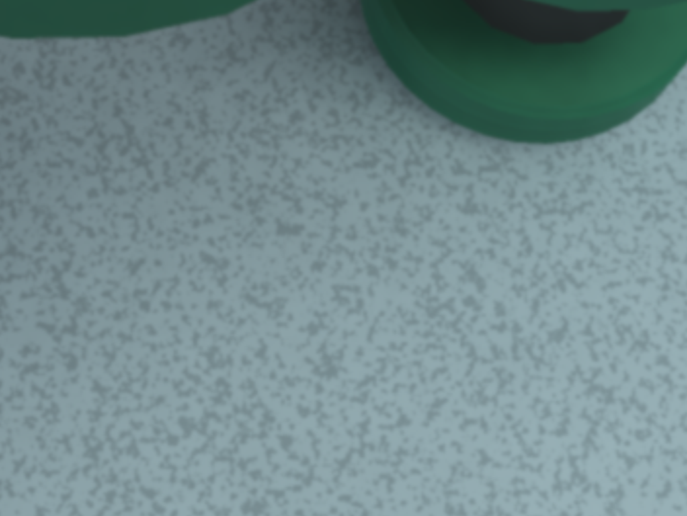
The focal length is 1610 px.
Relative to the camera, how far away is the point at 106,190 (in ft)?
2.107

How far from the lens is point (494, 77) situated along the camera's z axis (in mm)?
640

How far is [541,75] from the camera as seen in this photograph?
2.111 feet

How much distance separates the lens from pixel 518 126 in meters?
0.652

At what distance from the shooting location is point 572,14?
0.623 meters
